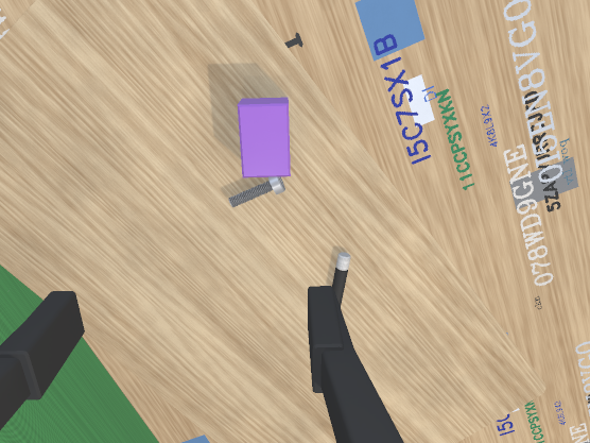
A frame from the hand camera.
Euclidean distance the block @ [264, 137] to pixel [366, 240]	116 millimetres
less depth (the block @ [264, 137] vs pixel [180, 206])	The block @ [264, 137]
depth to the bolt @ [258, 191]	311 millimetres
distance from camera to pixel [186, 225]	330 millimetres
pixel [302, 206] depth	326 millimetres
camera distance pixel [421, 358] minus pixel [37, 20]	102 millimetres
lens-to-pixel [366, 240] distance	338 millimetres
